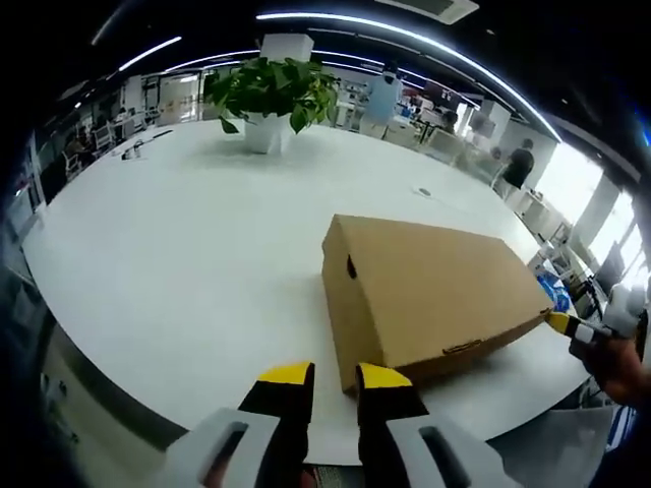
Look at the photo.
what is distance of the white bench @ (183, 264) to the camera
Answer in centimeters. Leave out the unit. 23.7
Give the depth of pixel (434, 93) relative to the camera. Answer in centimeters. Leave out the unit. 200.9
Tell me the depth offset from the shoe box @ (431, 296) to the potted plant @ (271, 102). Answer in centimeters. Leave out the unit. 22.2
